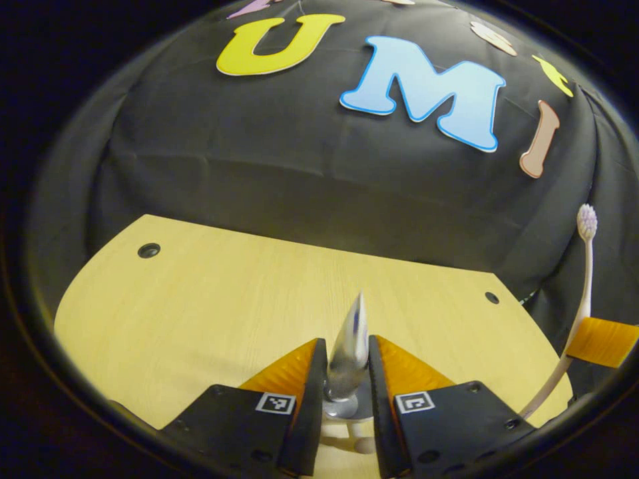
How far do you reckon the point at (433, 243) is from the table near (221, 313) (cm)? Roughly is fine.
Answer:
Estimated: 55 cm.
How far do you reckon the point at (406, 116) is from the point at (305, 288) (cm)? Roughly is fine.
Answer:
Estimated: 49 cm.
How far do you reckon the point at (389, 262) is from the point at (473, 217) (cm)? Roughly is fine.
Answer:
Estimated: 30 cm.
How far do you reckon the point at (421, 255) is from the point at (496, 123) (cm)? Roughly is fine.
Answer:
Estimated: 51 cm.
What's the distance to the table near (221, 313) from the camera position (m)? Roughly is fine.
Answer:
Roughly 0.29 m from the viewpoint.
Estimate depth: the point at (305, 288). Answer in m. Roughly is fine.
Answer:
0.39 m from the camera.
